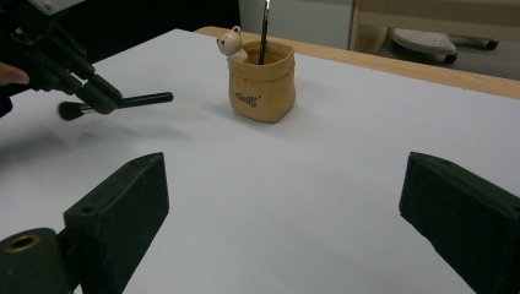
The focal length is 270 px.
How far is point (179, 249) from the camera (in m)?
0.21
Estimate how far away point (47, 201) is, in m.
0.27
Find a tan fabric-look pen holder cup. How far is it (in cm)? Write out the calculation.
Position in the image: (263, 91)
Endpoints: (229, 81), (293, 81)
Size in pixels = 293 - 229 = 64 px
Actual size: about 7.5 cm
Distance = focal length * actual size / size in pixels = 270 * 7.5 / 64 = 31.6 cm
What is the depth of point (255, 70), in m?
0.28
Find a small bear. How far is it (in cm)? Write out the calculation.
Position in the image: (229, 39)
Endpoints: (218, 48), (242, 42)
Size in pixels = sqrt((242 - 218)^2 + (48 - 42)^2) = 25 px
Actual size: about 2.7 cm
Distance = focal length * actual size / size in pixels = 270 * 2.7 / 25 = 29.2 cm
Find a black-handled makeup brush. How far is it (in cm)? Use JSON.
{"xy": [71, 109], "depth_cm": 32.4}
